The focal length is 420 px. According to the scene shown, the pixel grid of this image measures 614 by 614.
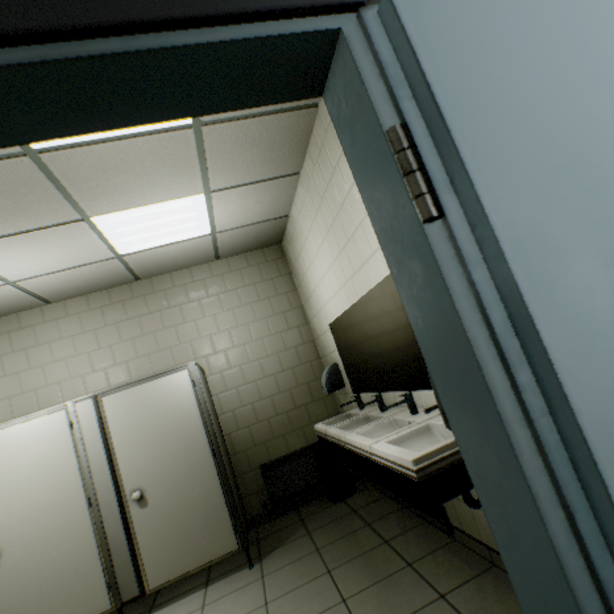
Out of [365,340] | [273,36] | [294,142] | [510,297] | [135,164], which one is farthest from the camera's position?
[365,340]

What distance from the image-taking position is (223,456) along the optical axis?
4380 millimetres

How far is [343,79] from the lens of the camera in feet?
2.77

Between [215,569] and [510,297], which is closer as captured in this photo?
[510,297]

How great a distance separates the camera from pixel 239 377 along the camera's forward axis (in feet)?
18.1

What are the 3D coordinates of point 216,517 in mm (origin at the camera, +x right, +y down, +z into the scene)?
(-809, 1924, 4075)

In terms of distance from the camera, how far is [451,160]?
680 millimetres

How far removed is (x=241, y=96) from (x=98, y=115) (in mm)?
282

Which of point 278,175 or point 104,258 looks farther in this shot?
point 104,258

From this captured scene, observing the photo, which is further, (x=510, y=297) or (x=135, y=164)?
(x=135, y=164)

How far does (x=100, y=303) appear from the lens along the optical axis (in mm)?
5461

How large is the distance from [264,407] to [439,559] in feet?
9.83

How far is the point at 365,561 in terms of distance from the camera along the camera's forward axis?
3.27m

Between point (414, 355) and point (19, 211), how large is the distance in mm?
3047

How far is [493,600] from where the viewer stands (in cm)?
228

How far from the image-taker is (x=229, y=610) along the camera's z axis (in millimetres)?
3387

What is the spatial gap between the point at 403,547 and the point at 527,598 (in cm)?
281

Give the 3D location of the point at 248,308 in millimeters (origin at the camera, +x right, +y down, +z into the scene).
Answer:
(-755, 11, 5711)

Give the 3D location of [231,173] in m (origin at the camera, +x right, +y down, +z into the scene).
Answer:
(-0.64, -1.16, 3.64)

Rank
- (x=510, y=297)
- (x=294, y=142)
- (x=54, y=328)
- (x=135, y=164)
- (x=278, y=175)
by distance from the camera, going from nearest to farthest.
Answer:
(x=510, y=297) → (x=135, y=164) → (x=294, y=142) → (x=278, y=175) → (x=54, y=328)

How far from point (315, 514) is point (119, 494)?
2.03 meters

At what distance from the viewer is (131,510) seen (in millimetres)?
3993

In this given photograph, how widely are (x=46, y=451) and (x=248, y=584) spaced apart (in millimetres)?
2090
